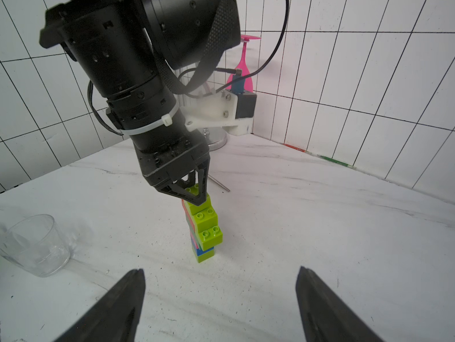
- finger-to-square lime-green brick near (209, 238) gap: 176 mm
